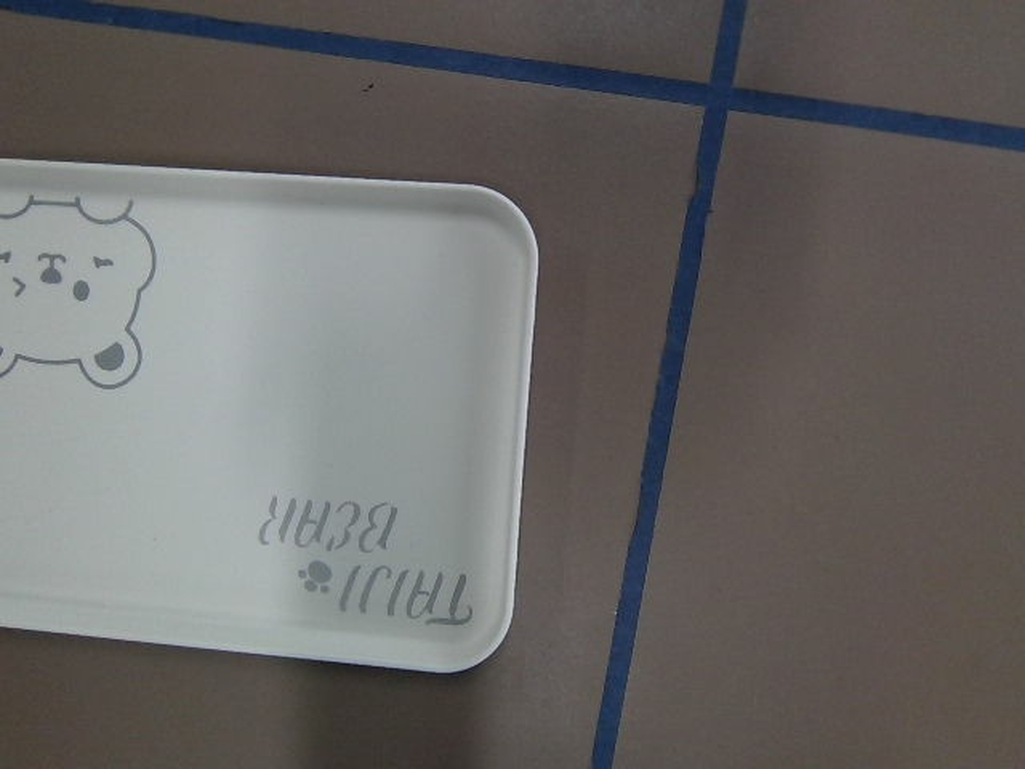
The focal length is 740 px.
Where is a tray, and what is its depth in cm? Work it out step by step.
Position in the image: (265, 372)
Opposite edges: (244, 650), (270, 175)
Span in the image = sqrt((270 - 244)^2 + (650 - 175)^2) = 476 px
Real span ≈ 22.4 cm
Depth = focal length * real span / span in the image = 740 * 22.4 / 476 = 34.8 cm
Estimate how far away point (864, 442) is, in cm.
33.6
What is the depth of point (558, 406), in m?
0.343
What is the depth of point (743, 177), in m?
0.334
